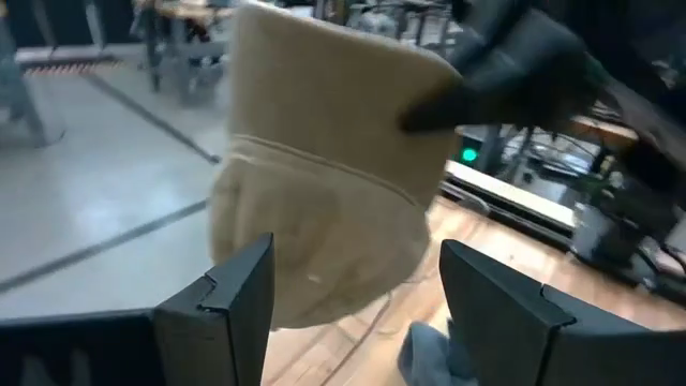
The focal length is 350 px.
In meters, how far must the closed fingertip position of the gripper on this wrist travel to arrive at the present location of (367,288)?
0.143

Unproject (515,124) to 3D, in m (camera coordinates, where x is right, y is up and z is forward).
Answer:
(0.090, 0.038, 0.183)

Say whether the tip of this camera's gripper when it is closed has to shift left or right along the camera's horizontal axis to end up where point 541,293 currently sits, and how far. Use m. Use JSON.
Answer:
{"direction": "right", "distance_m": 0.031}

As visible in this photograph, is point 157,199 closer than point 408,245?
No

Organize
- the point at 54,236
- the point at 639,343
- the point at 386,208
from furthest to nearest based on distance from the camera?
the point at 54,236 → the point at 386,208 → the point at 639,343

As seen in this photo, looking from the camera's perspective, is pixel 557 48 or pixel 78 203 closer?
pixel 557 48

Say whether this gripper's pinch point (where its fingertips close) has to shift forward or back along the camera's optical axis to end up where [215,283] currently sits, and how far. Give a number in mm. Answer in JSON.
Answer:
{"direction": "back", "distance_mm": 39}

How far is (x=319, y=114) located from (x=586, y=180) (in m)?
2.838

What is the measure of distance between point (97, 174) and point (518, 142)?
295.6 centimetres

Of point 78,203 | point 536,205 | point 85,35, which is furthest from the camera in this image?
point 85,35

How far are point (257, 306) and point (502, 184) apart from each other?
2.818ft

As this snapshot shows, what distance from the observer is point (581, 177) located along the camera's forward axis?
2.464 m

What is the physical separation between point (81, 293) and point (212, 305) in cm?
179.2

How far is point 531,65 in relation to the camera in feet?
0.519

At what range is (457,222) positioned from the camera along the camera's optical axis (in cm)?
68.8

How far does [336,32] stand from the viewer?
0.176 m

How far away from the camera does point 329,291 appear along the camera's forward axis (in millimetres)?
240

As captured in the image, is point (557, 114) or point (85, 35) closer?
point (557, 114)

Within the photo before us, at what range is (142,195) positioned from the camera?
208.5cm

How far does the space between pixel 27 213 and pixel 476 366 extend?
244.6 cm

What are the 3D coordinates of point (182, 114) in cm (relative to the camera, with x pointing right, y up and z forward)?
(-151.6, 76.2, 322.1)

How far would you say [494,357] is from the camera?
0.080m

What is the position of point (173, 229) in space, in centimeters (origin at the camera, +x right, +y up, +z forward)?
(-92.2, -18.3, 185.0)

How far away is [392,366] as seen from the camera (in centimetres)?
40.9

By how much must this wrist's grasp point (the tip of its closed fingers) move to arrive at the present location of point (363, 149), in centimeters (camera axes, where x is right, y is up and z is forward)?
(0.1, 4.6, 9.3)

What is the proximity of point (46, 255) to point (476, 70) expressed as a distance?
2059 millimetres

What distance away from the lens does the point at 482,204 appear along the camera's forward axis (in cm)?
74.0
